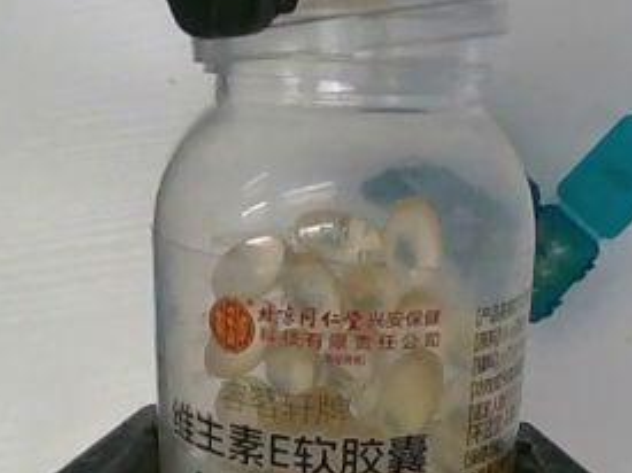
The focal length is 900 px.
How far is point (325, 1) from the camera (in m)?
0.096
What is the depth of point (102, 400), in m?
0.338
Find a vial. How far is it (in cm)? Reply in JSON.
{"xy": [345, 207], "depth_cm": 10.1}
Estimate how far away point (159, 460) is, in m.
0.128
